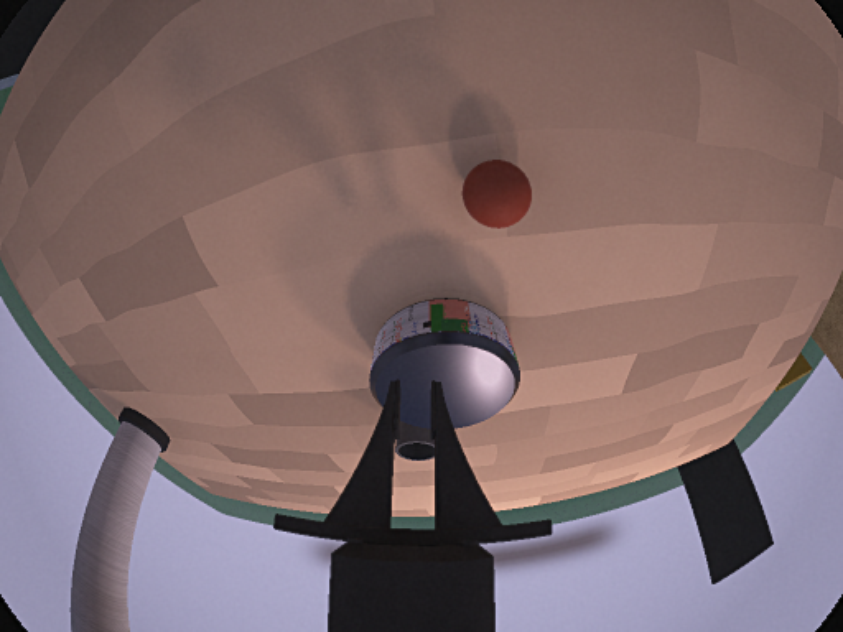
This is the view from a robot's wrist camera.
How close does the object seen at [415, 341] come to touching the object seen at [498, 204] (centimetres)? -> 4.8
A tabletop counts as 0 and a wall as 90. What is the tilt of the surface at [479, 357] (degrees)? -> 2
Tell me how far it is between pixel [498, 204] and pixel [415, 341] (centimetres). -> 7.2
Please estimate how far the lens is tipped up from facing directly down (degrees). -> 39
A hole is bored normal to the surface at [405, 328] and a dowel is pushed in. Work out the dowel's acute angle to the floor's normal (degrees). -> 90
